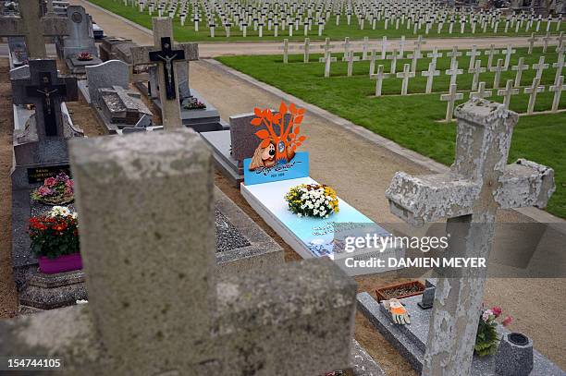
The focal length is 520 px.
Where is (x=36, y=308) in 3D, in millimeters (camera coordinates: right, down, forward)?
(-2817, 1374, 5953)

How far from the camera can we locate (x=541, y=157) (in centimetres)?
1173

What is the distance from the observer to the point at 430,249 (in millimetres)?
8008

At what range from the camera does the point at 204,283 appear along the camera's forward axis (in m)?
1.42

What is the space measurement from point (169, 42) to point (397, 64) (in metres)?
15.4

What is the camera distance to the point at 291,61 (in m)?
22.5

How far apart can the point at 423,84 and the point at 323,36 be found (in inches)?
480

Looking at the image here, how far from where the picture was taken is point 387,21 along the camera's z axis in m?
34.5

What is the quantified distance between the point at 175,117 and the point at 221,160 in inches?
62.6

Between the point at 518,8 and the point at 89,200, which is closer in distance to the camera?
the point at 89,200

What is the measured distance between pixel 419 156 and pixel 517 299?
5.28 m

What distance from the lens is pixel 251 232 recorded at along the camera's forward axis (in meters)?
7.12

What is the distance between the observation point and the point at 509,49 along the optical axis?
21016 mm

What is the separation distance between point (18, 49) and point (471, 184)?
18573 millimetres

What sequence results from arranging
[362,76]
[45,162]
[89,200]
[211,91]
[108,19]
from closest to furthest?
[89,200]
[45,162]
[211,91]
[362,76]
[108,19]

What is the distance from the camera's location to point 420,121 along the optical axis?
1430 cm

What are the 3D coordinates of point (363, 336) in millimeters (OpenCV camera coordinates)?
(924, 1700, 5949)

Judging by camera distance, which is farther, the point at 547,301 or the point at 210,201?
the point at 547,301

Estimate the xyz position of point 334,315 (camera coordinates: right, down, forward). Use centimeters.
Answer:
(16, 41, 166)

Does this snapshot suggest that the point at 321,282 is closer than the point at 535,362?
Yes

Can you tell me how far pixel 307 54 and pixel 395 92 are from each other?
566 cm

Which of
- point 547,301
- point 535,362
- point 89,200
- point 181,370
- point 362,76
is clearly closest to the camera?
point 89,200

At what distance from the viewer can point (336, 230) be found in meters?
7.68
